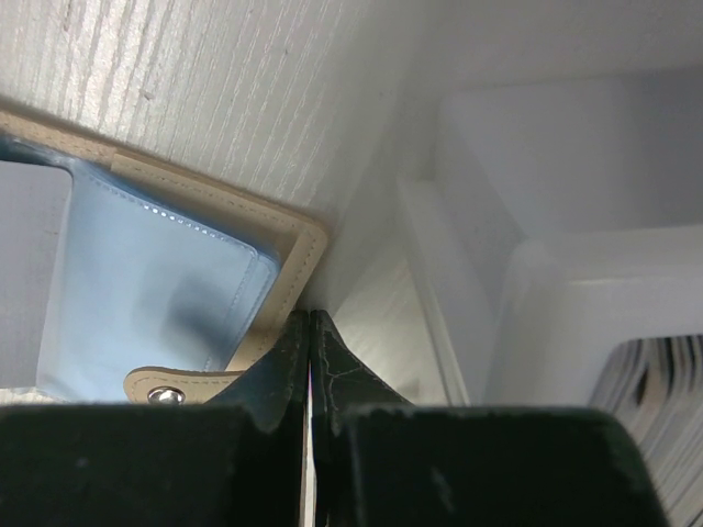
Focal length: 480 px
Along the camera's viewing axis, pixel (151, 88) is 10.3 cm out.
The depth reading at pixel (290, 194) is 12.2 cm.
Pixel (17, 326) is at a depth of 13.0 cm.
